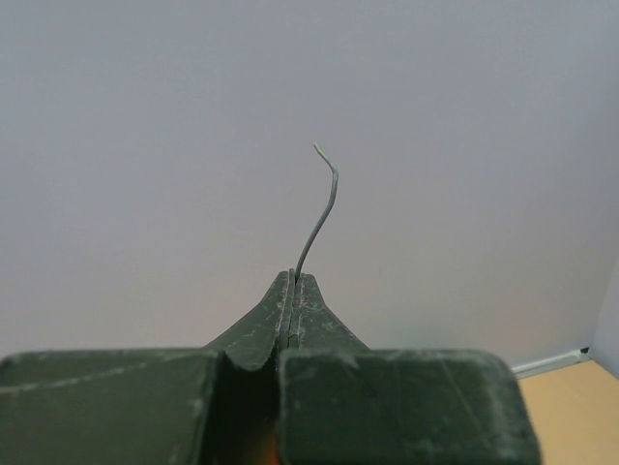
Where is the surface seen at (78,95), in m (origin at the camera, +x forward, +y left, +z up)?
(0.480, 0.299, 0.183)

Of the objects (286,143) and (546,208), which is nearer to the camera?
(286,143)

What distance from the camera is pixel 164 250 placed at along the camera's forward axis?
1.930 feet

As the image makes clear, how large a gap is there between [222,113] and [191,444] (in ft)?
1.782

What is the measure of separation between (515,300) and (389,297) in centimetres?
30.1

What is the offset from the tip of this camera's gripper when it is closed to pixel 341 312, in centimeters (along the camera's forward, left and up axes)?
(56.3, -6.1, -12.3)

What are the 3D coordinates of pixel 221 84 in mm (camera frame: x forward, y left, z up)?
(512, 124, 208)

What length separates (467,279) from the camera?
0.748 meters

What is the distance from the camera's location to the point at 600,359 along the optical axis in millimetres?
896

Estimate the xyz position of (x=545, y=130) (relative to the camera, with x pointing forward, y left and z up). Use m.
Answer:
(0.651, -0.404, 0.187)

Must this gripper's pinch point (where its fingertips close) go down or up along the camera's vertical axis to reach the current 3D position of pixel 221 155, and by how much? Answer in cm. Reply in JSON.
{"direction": "up", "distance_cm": 13.6}

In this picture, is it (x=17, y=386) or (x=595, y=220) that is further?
(x=595, y=220)

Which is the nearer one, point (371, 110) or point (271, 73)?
point (271, 73)

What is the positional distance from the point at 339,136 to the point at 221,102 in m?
0.179

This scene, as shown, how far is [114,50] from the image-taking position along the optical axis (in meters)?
0.470

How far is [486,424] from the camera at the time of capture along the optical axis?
3.0 centimetres

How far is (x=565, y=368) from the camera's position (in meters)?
0.870

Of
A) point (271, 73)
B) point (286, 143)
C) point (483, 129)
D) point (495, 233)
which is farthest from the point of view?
point (495, 233)

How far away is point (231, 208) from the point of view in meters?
0.587

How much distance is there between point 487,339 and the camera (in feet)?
2.733

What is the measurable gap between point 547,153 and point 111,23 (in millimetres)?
709

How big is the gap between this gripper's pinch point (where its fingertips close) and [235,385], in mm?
105

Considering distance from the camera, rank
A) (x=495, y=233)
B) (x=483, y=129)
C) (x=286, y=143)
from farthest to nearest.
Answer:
(x=495, y=233) > (x=483, y=129) > (x=286, y=143)

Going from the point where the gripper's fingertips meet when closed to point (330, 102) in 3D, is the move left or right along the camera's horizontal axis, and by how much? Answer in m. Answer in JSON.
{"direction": "right", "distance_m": 0.032}

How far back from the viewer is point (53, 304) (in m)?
0.583

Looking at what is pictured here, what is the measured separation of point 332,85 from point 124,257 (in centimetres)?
40.5

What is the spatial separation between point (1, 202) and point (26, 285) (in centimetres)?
12.9
